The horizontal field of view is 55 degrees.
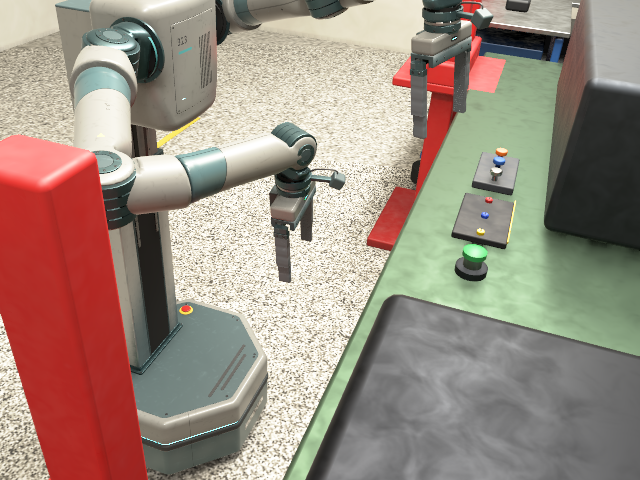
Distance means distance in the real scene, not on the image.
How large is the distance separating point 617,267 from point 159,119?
45.64 inches

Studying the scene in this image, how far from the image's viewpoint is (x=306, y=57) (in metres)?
5.594

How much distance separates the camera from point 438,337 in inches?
35.87

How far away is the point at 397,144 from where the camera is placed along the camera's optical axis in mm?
4121

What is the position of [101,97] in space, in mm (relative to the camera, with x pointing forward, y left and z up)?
(1035, 368, 240)

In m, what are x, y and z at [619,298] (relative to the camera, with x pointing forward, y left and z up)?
(1.413, -0.689, -0.135)

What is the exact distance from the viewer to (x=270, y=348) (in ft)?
7.989

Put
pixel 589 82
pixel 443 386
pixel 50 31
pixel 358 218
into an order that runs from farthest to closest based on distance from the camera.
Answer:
pixel 50 31 → pixel 358 218 → pixel 589 82 → pixel 443 386

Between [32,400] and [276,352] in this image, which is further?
[276,352]

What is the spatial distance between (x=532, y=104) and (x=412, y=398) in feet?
6.359

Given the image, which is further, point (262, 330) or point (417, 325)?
point (262, 330)

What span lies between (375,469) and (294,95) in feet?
14.105

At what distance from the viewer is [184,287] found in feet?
8.938

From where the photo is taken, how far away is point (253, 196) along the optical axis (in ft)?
11.257

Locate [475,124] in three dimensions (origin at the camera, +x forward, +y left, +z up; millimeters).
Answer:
(2237, -566, 421)

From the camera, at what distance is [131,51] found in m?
1.201

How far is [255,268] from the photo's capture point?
287.2 cm

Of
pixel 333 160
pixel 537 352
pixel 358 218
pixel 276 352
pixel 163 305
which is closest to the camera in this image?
pixel 537 352

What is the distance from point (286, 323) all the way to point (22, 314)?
1960 mm

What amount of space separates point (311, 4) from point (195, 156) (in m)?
0.509

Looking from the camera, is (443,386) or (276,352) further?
(276,352)

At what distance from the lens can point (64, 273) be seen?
22.90 inches

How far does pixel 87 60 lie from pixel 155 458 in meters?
1.253
